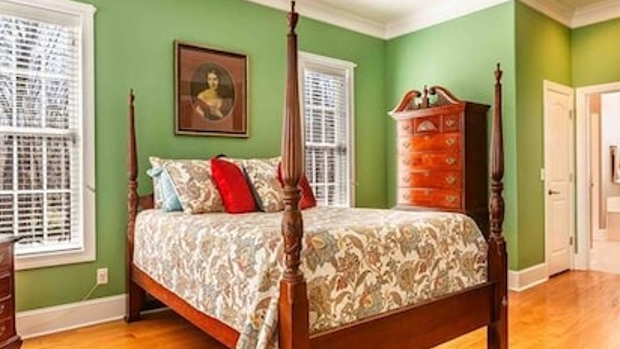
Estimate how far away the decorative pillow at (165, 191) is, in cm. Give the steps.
Edge pixels: (156, 165), (170, 212)
True size ≈ 35.4 cm
Size in pixels = √((170 - 156)² + (212 - 165)²) = 49 px
Focal length ≈ 430 px
Distance from the camera = focal length × true size / size in pixels = 430 × 35.4 / 49 = 310.7 cm
